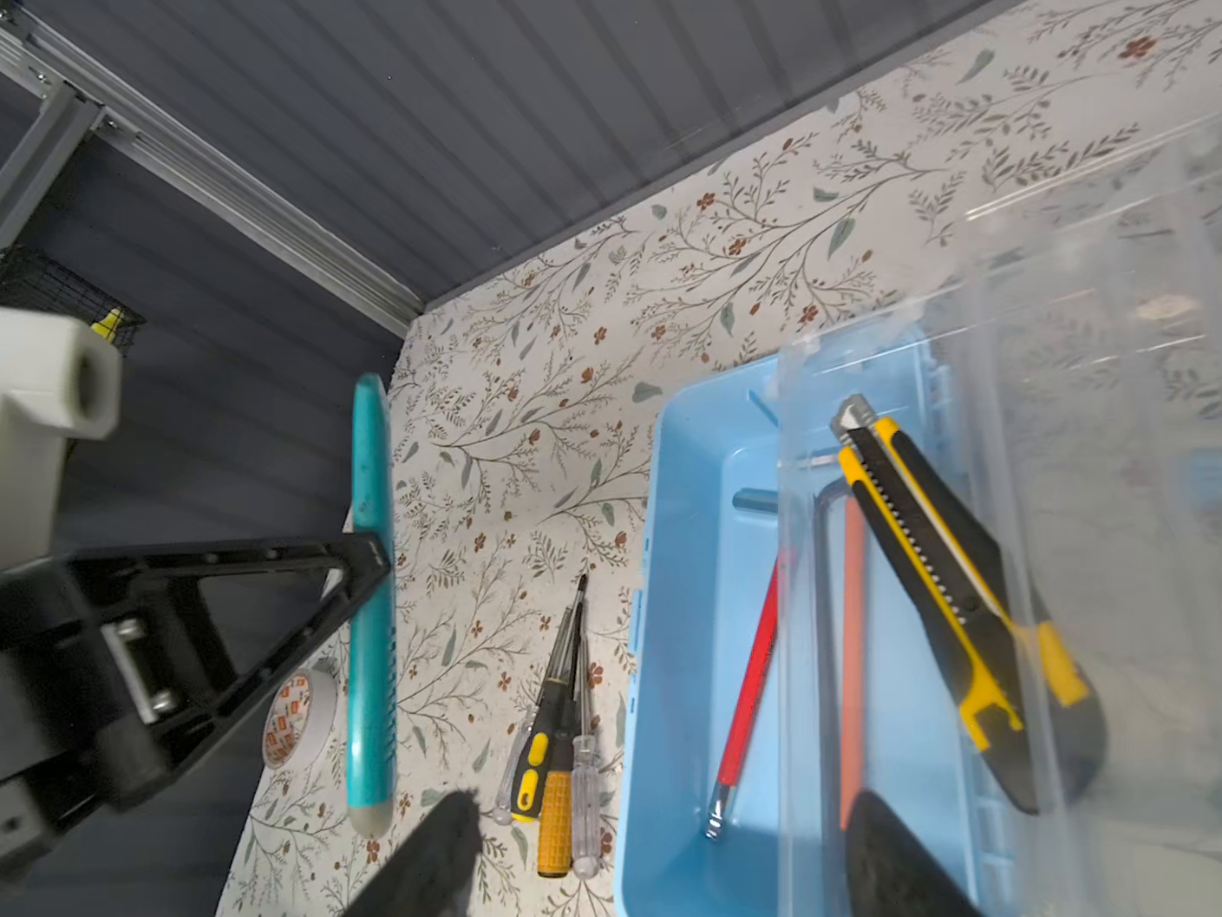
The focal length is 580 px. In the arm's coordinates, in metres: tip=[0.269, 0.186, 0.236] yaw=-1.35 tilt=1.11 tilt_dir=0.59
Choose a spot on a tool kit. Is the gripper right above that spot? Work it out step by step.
Tool kit: pixel (675, 706)
Going straight down, the gripper lands at: (957, 841)
Gap right in the picture: about -0.120 m
Gap up in the picture: about 0.062 m
Picture right, in the arm's axes = (cos(yaw), sin(yaw)) = (cos(-1.35), sin(-1.35)) = (0.219, -0.976)
Picture up, in the arm's axes = (-sin(yaw), cos(yaw)) = (0.976, 0.219)
Move = gap right * picture right + gap up * picture up = -0.120 * (0.219, -0.976) + 0.062 * (0.976, 0.219) = (0.034, 0.131) m
Target = tip + move = (0.269, 0.186) + (0.034, 0.131) = (0.303, 0.317) m
Length of the move = sqrt(0.034^2 + 0.131^2) = 0.135 m
Lined up (within 0.02 m)? 0.135 >= 0.02, so no
